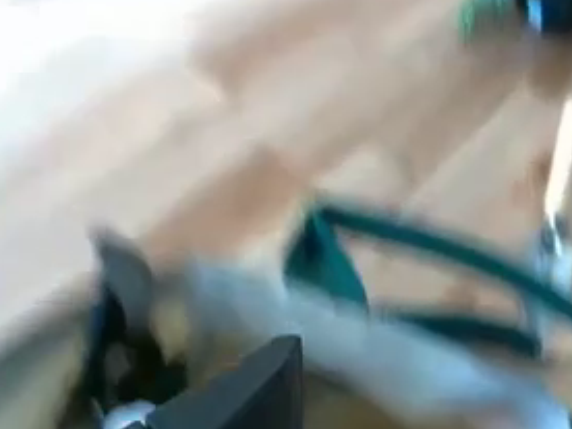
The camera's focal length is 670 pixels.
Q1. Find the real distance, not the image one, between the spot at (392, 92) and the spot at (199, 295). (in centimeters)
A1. 29.3 centimetres

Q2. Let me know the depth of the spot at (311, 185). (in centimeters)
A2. 41.3 centimetres

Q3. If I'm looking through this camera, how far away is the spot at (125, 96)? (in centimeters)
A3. 43.5 centimetres

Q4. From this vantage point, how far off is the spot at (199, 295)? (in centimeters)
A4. 22.3 centimetres

